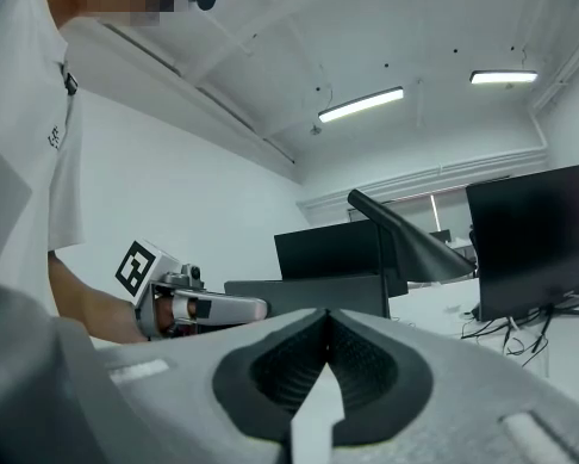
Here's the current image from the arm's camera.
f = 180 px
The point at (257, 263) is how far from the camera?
2.38 meters.
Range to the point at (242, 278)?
2.11 meters.
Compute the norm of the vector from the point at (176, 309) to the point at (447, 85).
3.96 meters.
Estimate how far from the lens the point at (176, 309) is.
0.18 meters.
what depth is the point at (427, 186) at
2.86 meters.
